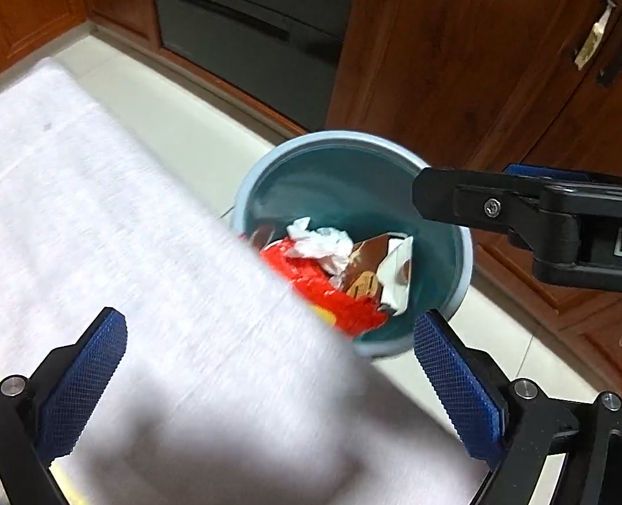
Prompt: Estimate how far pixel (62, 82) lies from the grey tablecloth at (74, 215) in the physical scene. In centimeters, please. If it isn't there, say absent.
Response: The real-world distance between the grey tablecloth at (74, 215) and pixel (62, 82) is approximately 19.1 centimeters.

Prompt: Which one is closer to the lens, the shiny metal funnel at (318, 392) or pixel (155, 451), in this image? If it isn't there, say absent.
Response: absent

